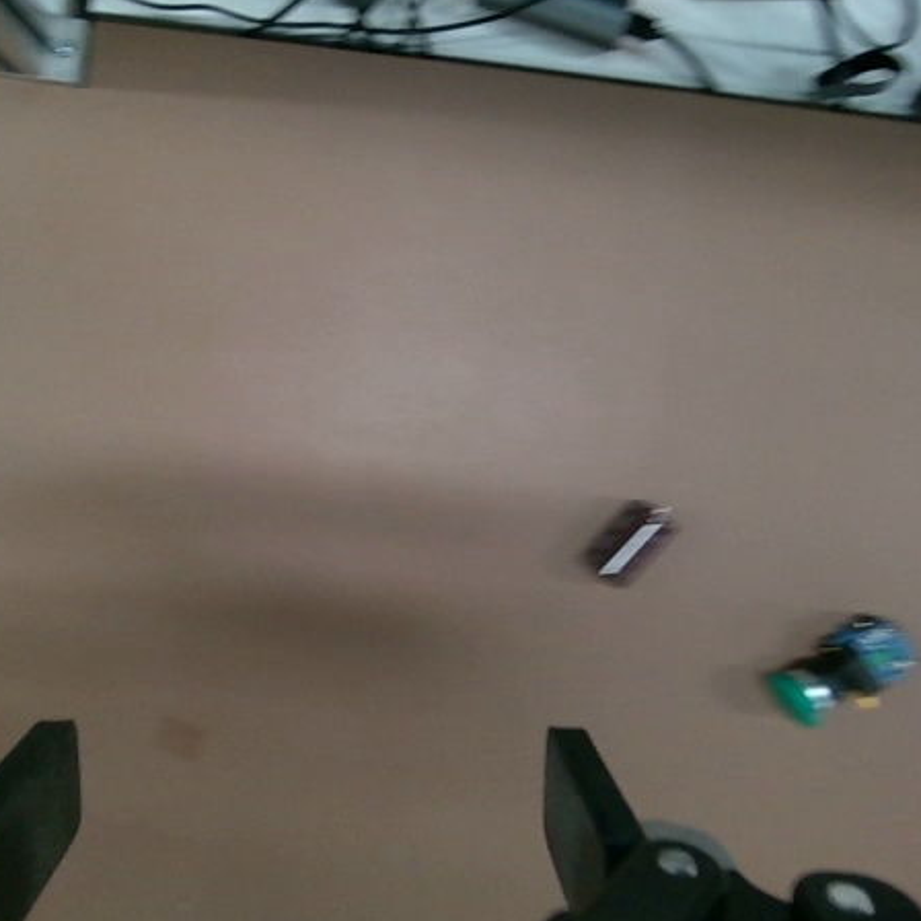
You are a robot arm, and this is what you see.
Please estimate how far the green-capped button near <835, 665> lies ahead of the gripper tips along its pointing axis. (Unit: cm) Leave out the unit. 31
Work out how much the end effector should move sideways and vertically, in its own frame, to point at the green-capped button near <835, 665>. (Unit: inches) right by 12, then down by 4
